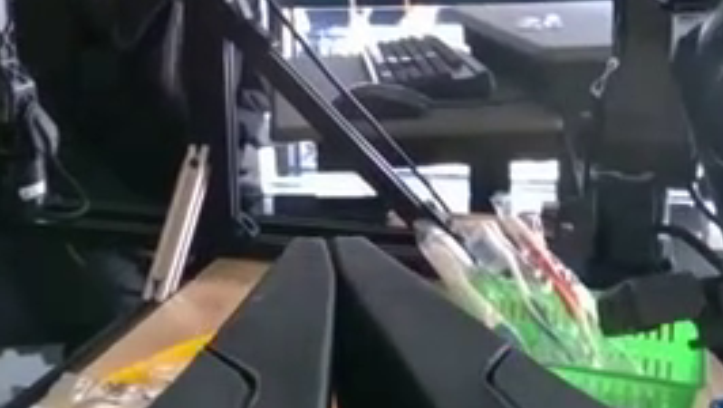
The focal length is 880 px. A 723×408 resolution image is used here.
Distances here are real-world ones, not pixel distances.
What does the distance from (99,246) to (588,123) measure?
0.49 meters

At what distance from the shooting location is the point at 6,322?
4.823 feet

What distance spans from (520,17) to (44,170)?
2.610ft

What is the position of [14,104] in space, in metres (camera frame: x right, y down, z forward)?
(-0.350, -0.099, 0.851)

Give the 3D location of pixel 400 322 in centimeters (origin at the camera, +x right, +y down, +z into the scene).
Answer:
(0.3, 1.0, 8.2)

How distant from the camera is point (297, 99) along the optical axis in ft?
2.58

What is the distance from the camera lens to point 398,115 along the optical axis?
1107mm

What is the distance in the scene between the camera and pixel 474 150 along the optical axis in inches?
43.29

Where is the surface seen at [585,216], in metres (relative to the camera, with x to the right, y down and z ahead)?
(0.178, 0.008, 0.746)

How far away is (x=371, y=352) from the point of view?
0.08 m

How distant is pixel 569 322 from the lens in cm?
58.1

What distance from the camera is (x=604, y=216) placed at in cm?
73.3

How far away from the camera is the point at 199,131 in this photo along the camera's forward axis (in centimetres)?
79.6

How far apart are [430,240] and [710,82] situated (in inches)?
9.81

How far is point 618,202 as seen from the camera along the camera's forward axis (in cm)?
72.5
